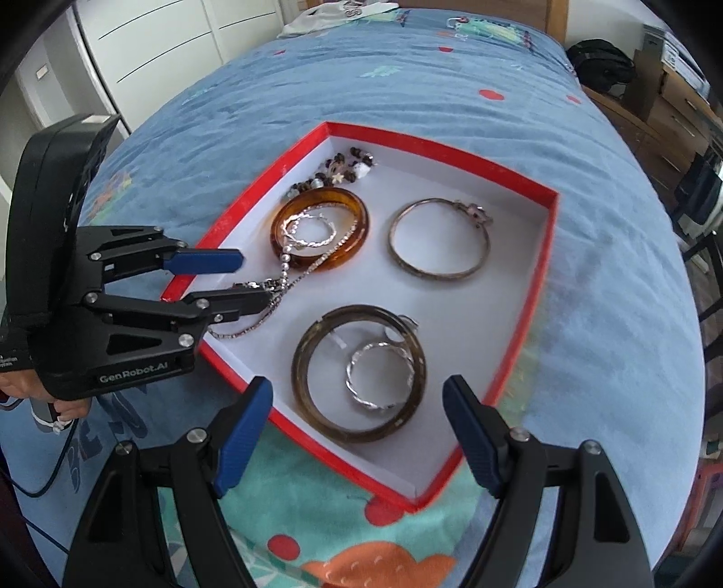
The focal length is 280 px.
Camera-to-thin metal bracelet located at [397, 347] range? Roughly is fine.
155 mm.
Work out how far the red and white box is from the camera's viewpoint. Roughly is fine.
152 mm.
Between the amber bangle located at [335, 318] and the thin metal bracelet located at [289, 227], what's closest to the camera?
The amber bangle.
